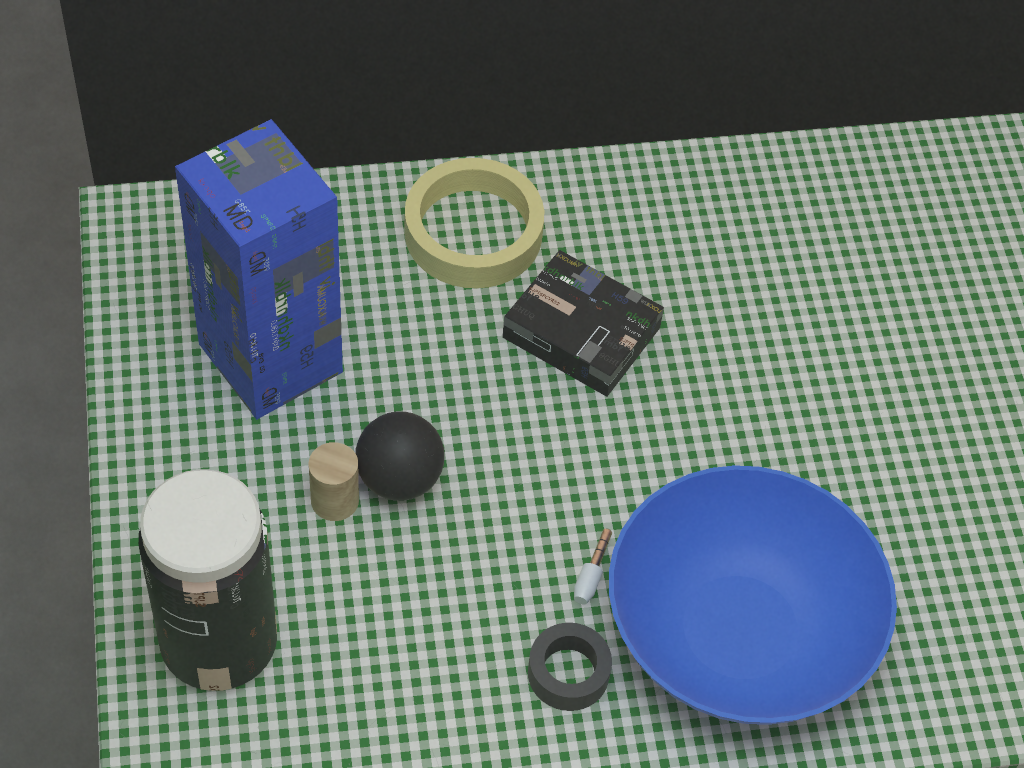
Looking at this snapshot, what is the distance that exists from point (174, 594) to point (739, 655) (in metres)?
0.355

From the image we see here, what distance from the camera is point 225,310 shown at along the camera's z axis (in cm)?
126.4

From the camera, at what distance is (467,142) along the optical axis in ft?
5.741

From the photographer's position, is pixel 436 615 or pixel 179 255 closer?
pixel 436 615

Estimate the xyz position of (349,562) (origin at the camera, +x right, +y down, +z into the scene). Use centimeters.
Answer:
(-10.2, 11.2, 127.4)

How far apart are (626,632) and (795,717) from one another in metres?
0.112

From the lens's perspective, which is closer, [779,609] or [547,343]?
[779,609]

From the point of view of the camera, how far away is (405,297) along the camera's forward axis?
1391 mm

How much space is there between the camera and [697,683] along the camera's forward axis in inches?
48.44

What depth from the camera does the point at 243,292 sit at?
1212mm

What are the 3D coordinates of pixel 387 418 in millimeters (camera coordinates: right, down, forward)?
(-78, 22, 1273)

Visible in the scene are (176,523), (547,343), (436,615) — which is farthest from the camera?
(547,343)

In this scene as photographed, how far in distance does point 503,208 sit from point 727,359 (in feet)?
0.646

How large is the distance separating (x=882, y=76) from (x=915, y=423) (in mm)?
501

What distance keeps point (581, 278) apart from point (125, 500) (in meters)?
0.338

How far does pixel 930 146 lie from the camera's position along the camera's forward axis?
4.893 ft

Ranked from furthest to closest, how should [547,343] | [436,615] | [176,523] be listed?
1. [547,343]
2. [436,615]
3. [176,523]

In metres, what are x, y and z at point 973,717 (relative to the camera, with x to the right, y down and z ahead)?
(0.282, 0.204, 1.237)

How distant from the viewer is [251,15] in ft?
5.200

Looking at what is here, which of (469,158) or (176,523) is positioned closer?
(176,523)

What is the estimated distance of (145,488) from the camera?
4.253 feet

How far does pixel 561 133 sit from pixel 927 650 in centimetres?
66.4

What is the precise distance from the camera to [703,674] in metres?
1.238
